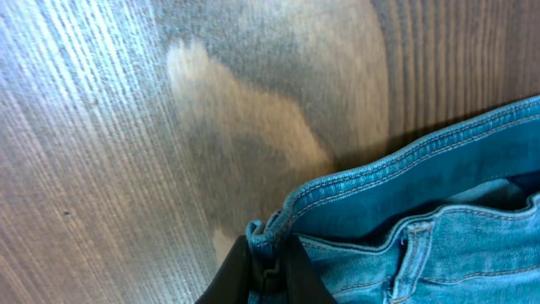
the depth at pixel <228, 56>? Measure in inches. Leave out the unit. 4.8
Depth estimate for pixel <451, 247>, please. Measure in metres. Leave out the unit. 0.138
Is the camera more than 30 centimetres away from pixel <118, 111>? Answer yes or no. No.
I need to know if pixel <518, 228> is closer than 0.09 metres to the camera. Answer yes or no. No.
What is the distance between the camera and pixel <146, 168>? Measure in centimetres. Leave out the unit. 13.8
